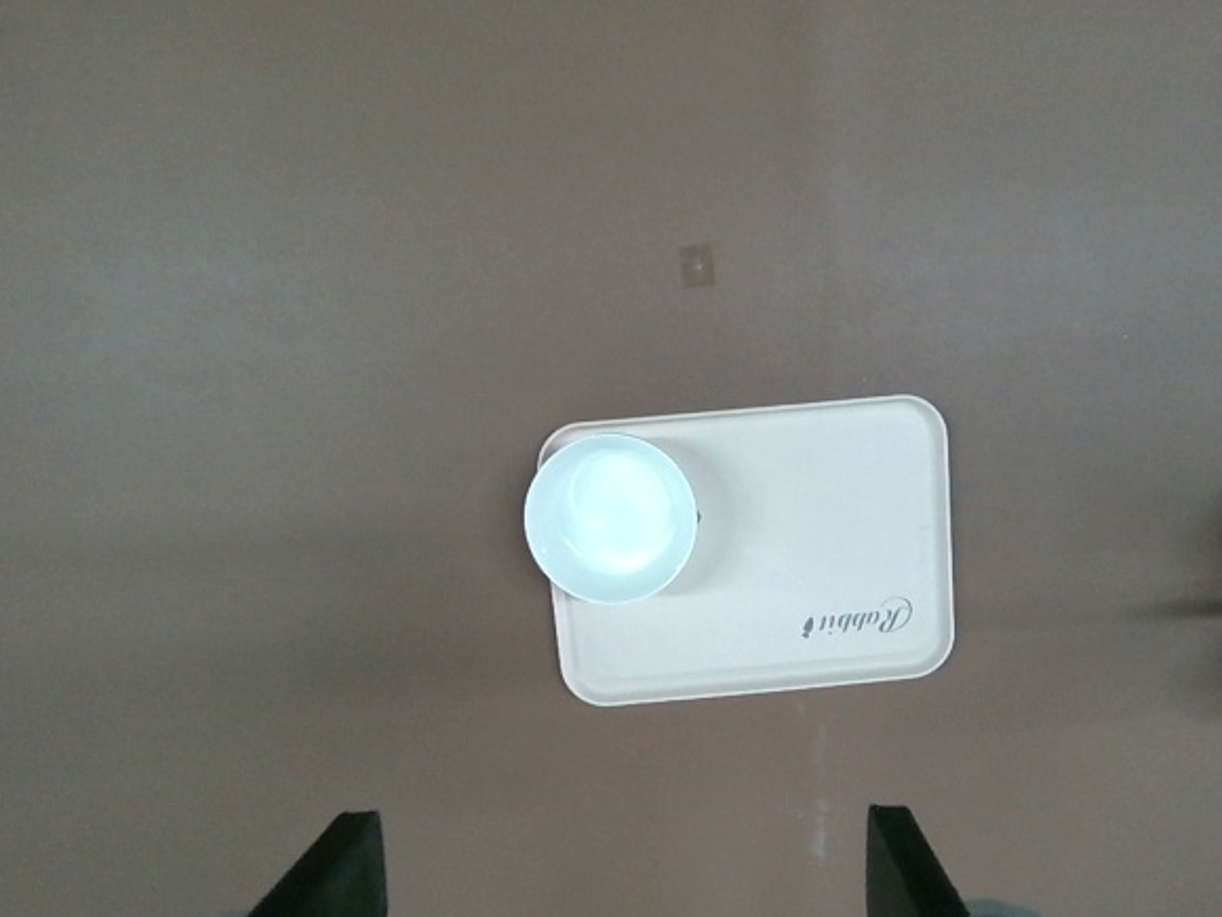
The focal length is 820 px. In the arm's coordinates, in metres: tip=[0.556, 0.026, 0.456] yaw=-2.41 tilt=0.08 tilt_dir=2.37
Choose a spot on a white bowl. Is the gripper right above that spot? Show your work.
White bowl: pixel (612, 506)
Going straight down, the gripper lands at: (663, 499)
Offset right in the picture: about -0.037 m
Offset up in the picture: about -0.006 m
Picture right, in the arm's axes = (cos(yaw), sin(yaw)) = (cos(-2.41), sin(-2.41)) = (-0.744, -0.668)
Picture up, in the arm's axes = (-sin(yaw), cos(yaw)) = (0.668, -0.744)
Move = offset right * picture right + offset up * picture up = -0.037 * (-0.744, -0.668) + (-0.006) * (0.668, -0.744) = (0.024, 0.029) m
New position = tip + move = (0.556, 0.026) + (0.024, 0.029) = (0.580, 0.055) m
Length of the move = sqrt(0.024^2 + 0.029^2) = 0.038 m
Lined up (within 0.02 m)? 0.038 >= 0.02, so no
